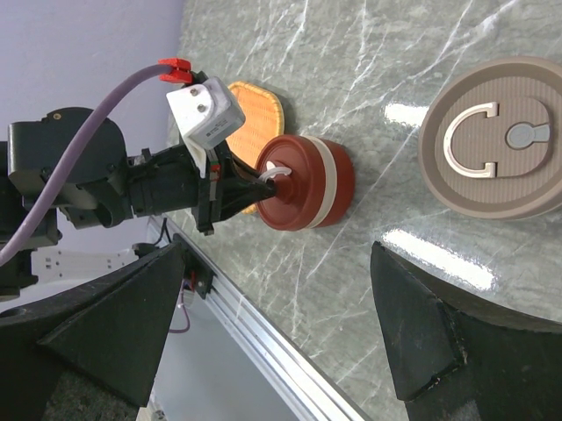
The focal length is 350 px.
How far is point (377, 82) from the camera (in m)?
0.397
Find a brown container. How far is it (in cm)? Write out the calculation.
Location: (495, 139)
Endpoints: (489, 61), (489, 218)
Size in pixels = 218 - 61 = 157 px
Actual size ≈ 11.4 cm
Depth = focal length * actual size / size in pixels = 350 * 11.4 / 157 = 25.4 cm
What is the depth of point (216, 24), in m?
0.692
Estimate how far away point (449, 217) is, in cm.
33.4
